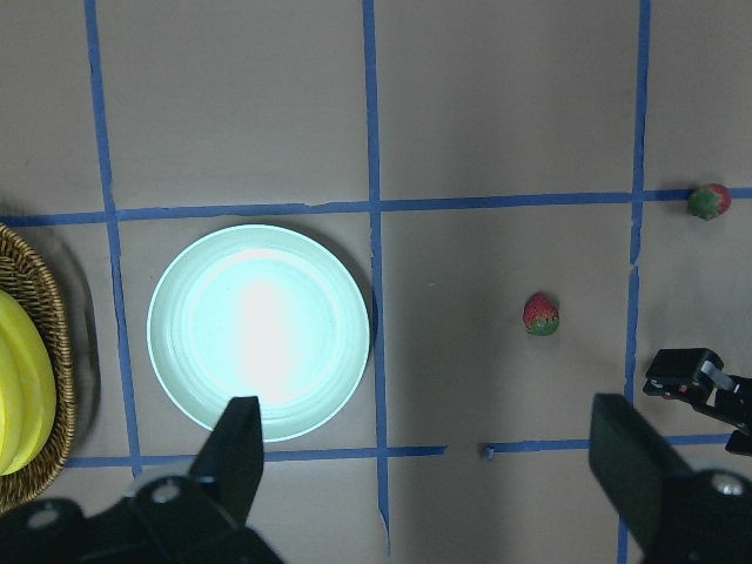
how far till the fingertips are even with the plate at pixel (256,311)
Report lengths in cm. 33 centimetres
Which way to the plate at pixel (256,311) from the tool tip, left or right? left
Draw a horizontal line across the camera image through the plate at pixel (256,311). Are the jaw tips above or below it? below
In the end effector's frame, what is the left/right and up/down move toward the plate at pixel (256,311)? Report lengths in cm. 14 centimetres left; 6 centimetres down
